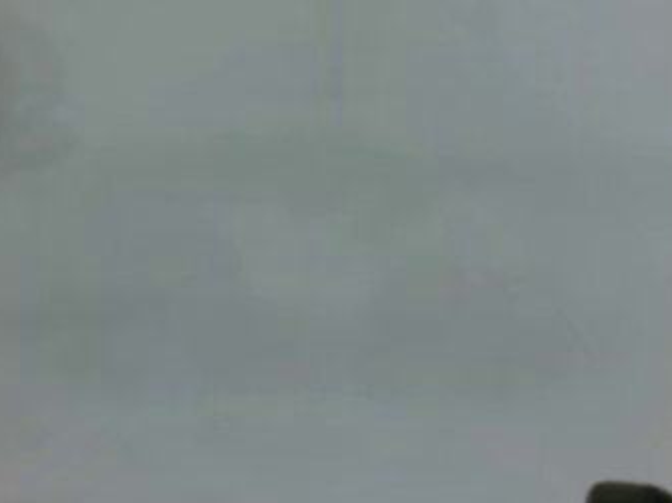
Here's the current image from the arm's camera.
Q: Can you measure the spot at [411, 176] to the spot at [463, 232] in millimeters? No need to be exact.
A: 37
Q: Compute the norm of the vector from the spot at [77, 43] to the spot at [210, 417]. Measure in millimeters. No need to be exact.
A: 204
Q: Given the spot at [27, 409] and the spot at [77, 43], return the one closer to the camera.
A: spot at [27, 409]
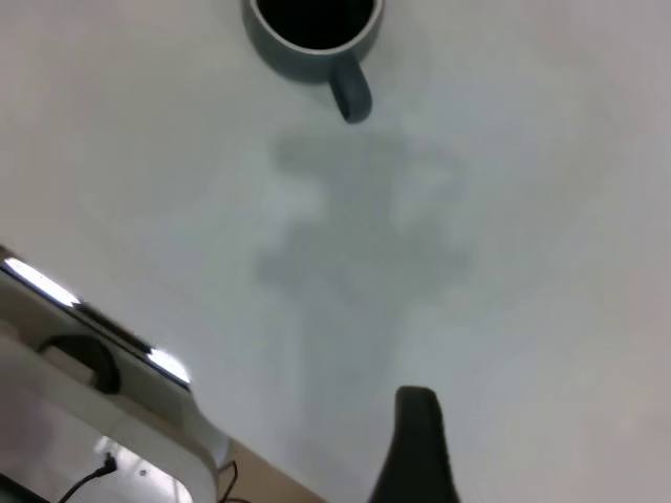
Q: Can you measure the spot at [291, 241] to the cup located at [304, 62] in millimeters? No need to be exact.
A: 140
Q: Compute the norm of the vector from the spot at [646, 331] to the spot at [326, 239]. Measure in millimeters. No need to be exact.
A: 274
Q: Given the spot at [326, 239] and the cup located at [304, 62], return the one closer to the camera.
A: cup located at [304, 62]
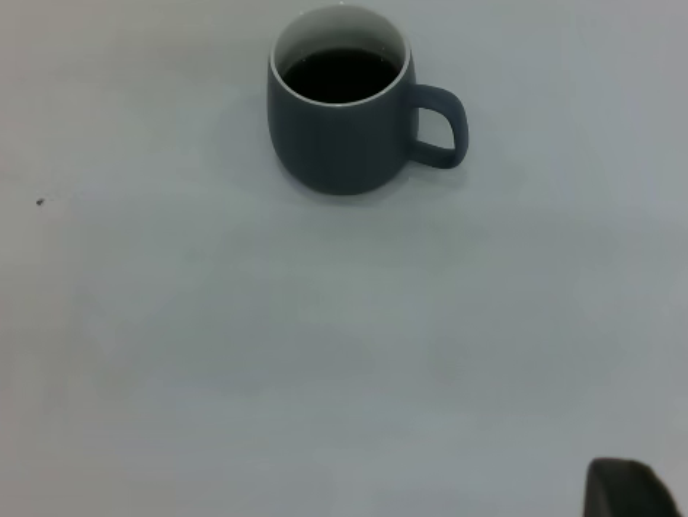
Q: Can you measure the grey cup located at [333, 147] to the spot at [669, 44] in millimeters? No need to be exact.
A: 283
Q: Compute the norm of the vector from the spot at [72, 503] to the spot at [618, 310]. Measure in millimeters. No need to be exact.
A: 331
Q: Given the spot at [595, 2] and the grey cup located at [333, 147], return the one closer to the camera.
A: grey cup located at [333, 147]
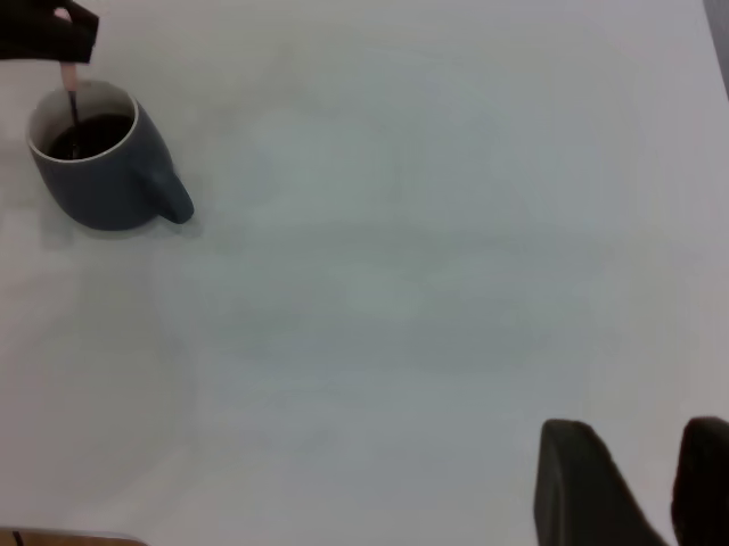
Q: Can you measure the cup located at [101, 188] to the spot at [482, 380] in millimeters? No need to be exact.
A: 313
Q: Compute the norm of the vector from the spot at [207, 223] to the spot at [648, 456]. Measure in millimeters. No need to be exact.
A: 373
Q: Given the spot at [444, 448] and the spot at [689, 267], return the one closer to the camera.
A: spot at [444, 448]
